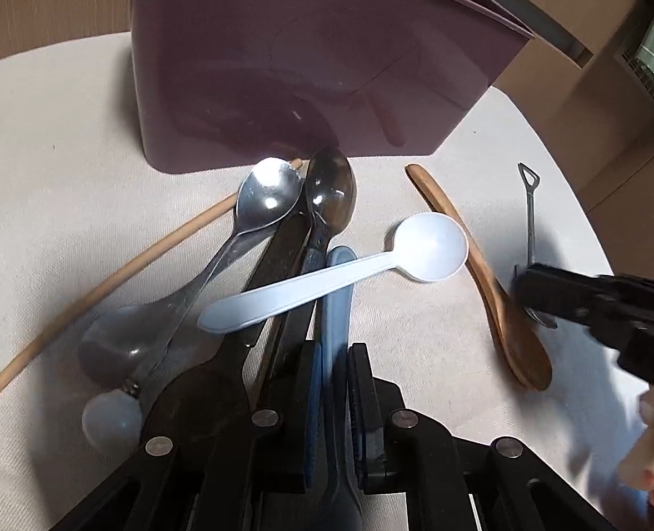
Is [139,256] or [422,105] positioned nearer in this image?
[139,256]

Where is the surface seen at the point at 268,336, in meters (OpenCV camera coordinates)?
(-0.022, 0.027, 0.126)

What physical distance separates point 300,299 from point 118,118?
0.449 feet

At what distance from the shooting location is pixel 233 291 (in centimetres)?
12.9

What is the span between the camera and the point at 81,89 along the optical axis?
0.145 m

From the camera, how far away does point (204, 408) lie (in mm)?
99

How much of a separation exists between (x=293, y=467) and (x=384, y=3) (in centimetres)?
14.2

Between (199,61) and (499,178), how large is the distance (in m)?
0.218

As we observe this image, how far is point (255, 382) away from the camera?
116mm

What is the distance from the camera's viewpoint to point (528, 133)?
29.7cm

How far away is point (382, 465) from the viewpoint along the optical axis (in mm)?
69

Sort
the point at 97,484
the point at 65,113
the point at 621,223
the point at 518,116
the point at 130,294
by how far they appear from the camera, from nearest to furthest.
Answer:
1. the point at 97,484
2. the point at 130,294
3. the point at 65,113
4. the point at 518,116
5. the point at 621,223

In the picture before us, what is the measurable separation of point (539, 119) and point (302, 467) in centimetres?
52.7

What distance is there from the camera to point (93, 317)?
10.5cm

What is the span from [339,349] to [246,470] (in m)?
0.070

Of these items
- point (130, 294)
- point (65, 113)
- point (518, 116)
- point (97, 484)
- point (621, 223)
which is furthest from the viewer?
point (621, 223)

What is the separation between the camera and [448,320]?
0.156 meters

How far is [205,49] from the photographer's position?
0.091 m

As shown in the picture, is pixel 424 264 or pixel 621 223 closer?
pixel 424 264

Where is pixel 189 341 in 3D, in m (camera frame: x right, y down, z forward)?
(-0.050, 0.028, 0.115)

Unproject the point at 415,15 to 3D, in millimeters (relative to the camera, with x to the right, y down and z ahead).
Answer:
(33, -95, 101)

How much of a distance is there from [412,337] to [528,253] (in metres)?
0.121

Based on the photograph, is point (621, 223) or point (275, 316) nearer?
point (275, 316)
